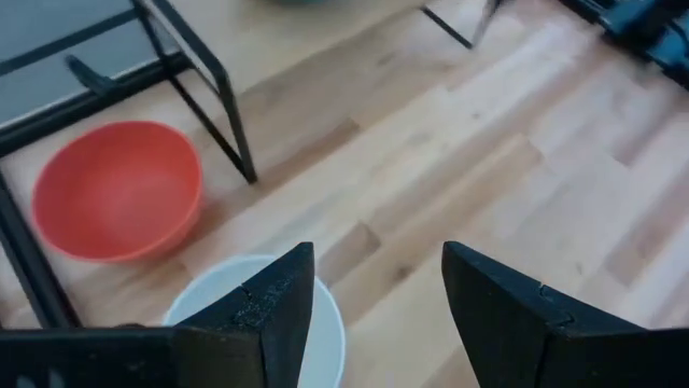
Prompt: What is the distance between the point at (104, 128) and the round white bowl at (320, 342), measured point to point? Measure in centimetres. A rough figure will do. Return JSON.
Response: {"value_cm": 30}

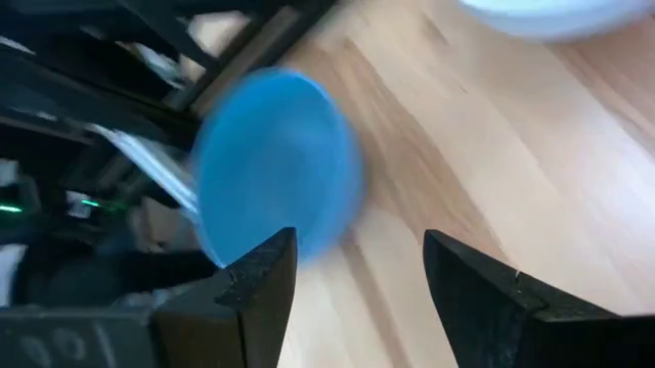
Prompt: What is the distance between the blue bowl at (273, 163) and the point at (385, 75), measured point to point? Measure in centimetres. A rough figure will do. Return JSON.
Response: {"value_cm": 13}

